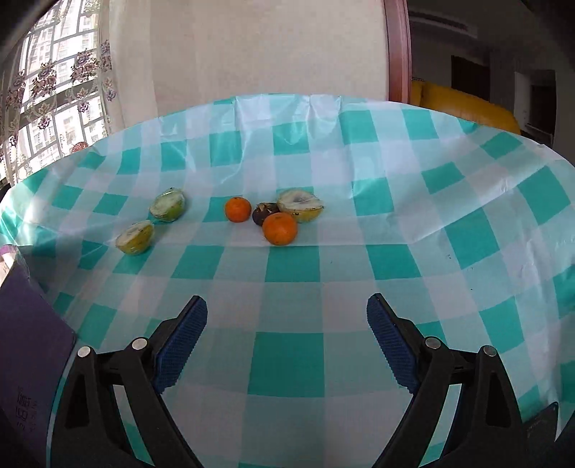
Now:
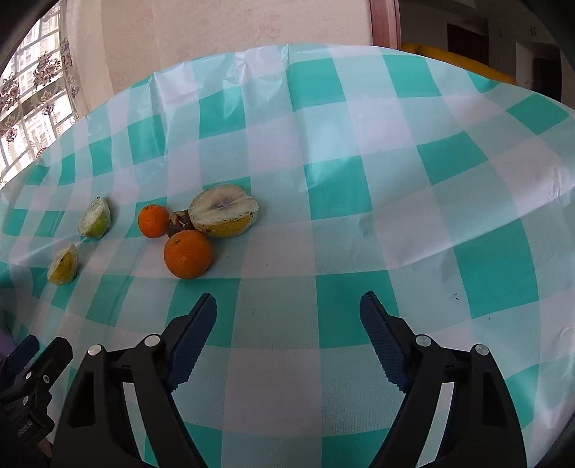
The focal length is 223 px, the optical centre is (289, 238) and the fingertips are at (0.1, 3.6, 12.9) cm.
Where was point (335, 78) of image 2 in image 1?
[371, 125]
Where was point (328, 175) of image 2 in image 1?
[366, 188]
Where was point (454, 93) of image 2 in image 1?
[447, 136]
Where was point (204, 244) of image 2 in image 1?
[294, 223]
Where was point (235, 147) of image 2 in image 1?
[301, 165]
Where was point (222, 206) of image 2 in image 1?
[301, 201]
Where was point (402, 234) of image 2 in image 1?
[414, 222]
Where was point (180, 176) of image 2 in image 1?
[254, 181]
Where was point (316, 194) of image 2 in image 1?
[358, 200]
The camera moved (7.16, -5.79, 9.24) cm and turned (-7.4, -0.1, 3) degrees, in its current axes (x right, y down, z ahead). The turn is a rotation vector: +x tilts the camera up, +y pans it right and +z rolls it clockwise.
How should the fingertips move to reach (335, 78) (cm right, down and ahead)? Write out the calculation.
In image 1: (371, 125)
Lens distortion: too large to triangulate
Estimated depth ≈ 17.8 cm
Right of the camera ≈ 4.7 cm
Down from the camera ≈ -16.1 cm
From the fingertips = (right, down, depth) - fingertips = (4.7, -16.1, 17.8) - (0.1, 3.6, 12.9) = (4.6, -19.7, 4.9) cm
Would the fingertips close on that exact spot? no
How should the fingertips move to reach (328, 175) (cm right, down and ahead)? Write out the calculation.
In image 1: (366, 188)
Lens distortion: too large to triangulate
Estimated depth ≈ 20.1 cm
Right of the camera ≈ 3.7 cm
Down from the camera ≈ -6.0 cm
From the fingertips = (right, down, depth) - fingertips = (3.7, -6.0, 20.1) - (0.1, 3.6, 12.9) = (3.6, -9.6, 7.2) cm
Would the fingertips close on that exact spot? no
